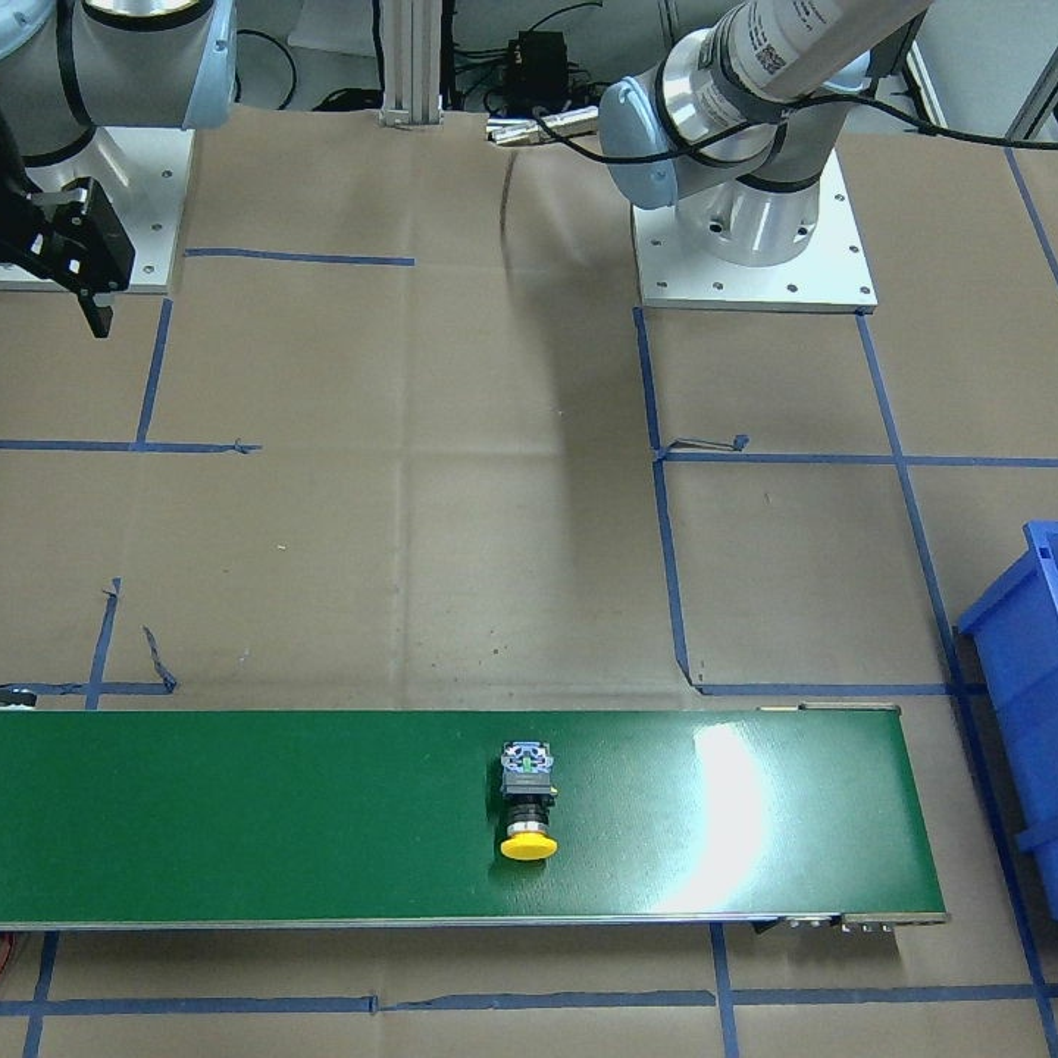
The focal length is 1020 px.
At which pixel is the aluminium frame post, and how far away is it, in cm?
(412, 30), 108.8 cm
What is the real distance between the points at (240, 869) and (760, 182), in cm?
80.3
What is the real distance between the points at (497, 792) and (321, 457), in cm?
37.9
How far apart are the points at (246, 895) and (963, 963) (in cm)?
53.1
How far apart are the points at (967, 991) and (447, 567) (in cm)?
52.1
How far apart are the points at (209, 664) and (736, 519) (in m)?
0.492
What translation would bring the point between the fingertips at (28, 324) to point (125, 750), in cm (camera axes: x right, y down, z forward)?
1.5, 28.4, 12.6
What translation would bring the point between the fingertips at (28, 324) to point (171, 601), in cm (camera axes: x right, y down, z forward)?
0.5, 18.5, 26.6
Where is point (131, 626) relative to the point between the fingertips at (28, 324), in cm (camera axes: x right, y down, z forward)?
-2.4, 20.5, 25.0
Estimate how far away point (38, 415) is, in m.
0.976
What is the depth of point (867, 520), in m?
0.960
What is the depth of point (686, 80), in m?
0.858
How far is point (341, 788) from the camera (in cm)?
74.3
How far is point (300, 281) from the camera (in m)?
1.076
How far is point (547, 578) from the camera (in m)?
0.912
